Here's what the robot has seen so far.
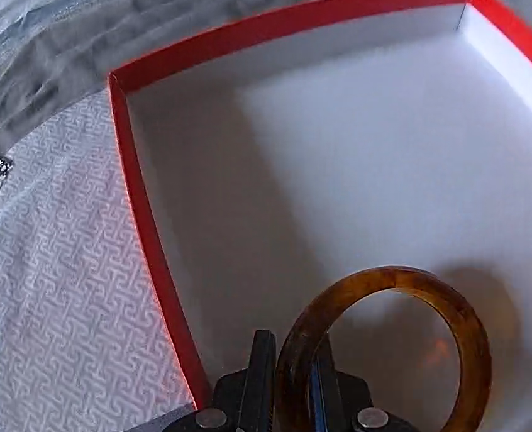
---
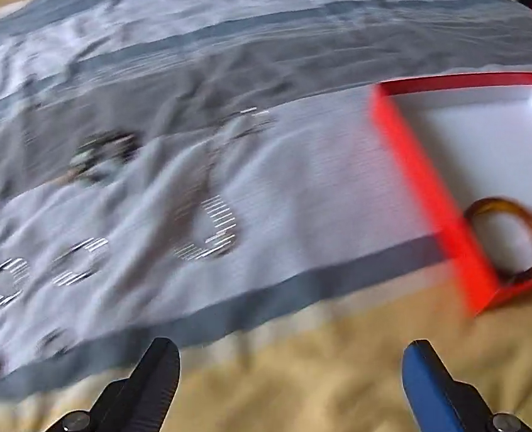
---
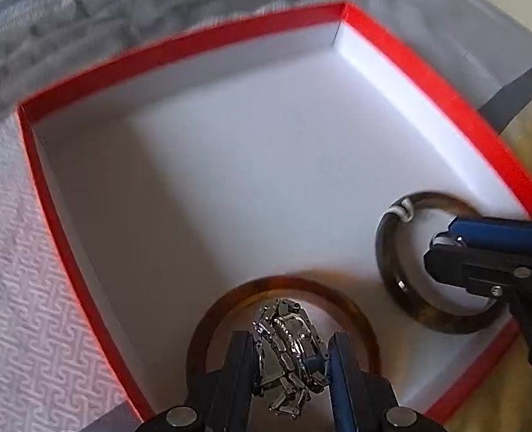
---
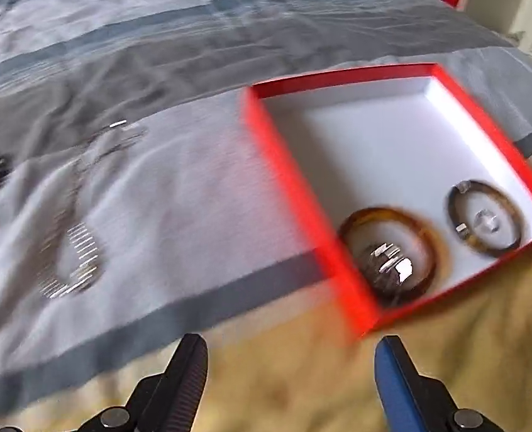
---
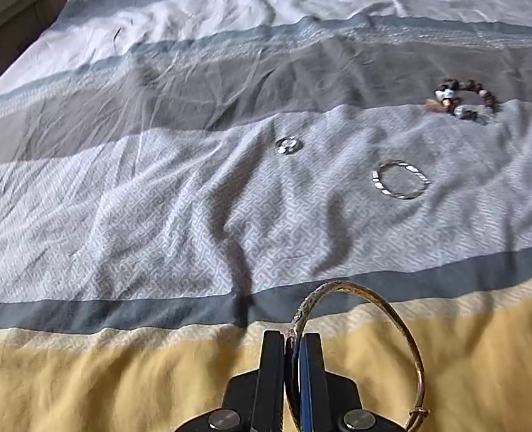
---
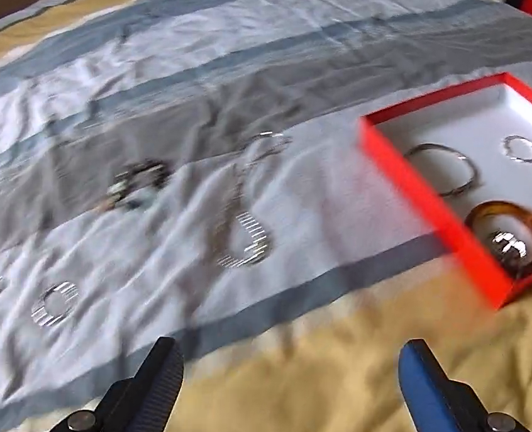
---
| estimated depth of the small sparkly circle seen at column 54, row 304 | 29.9 centimetres. |
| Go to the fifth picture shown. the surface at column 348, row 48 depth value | 42.4 centimetres. |
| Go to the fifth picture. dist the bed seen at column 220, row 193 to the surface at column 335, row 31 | 33.0 centimetres. |
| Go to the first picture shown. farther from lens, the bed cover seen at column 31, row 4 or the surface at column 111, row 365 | The bed cover seen at column 31, row 4. |
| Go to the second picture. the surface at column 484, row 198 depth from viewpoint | 27.1 centimetres. |
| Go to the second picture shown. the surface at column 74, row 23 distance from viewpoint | 64.4 centimetres. |
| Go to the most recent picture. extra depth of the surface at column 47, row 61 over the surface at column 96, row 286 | 51.6 centimetres. |
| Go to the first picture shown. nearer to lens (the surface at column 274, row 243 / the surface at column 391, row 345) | The surface at column 391, row 345. |
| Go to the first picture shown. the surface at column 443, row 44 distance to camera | 20.2 centimetres. |
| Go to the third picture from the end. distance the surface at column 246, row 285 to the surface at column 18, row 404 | 16.4 centimetres. |
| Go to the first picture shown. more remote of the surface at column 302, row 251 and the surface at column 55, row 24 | The surface at column 55, row 24. |
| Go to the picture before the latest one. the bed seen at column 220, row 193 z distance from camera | 28.6 centimetres. |
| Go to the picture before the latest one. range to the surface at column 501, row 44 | 43.3 centimetres. |
